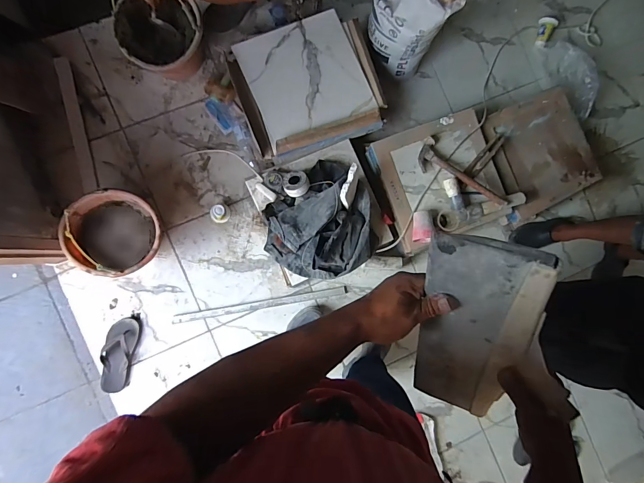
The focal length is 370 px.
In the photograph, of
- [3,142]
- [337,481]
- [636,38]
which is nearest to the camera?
[337,481]

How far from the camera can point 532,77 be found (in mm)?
1548

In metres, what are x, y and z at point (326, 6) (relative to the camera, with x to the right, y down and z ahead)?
(0.020, -0.951, 1.484)

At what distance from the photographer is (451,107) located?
4.886 ft

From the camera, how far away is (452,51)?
5.001 ft

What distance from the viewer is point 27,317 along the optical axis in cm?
142.6

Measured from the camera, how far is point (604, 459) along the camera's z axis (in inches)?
57.51

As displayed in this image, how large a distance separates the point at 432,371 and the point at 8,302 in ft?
5.244

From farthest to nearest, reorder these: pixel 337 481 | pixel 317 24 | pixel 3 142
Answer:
pixel 317 24 > pixel 3 142 > pixel 337 481

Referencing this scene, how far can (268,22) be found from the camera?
1.437 meters

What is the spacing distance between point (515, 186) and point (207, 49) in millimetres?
1285

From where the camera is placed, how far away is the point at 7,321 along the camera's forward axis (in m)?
1.421

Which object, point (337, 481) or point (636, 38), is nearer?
point (337, 481)

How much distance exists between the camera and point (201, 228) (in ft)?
4.618

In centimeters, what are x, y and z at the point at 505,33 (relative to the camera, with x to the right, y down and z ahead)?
(79.3, -90.0, 155.8)

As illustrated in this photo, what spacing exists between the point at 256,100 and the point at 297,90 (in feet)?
0.491

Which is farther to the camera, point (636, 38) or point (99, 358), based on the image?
point (636, 38)

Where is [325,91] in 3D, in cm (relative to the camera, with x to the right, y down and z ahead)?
(1.4, -54.1, 132.6)

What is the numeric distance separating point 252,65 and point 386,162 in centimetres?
57.7

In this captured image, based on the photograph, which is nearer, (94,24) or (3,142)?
(3,142)

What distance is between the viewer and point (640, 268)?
4.640ft

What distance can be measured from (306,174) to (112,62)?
0.848 meters

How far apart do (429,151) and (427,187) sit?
0.124m
